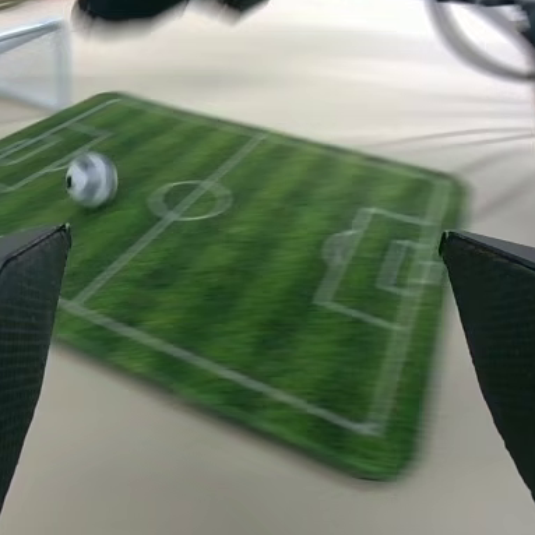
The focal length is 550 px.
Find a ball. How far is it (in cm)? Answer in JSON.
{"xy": [92, 176], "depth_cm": 24.1}
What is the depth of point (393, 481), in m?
0.136
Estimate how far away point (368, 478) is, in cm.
13.6
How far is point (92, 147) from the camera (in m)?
0.298
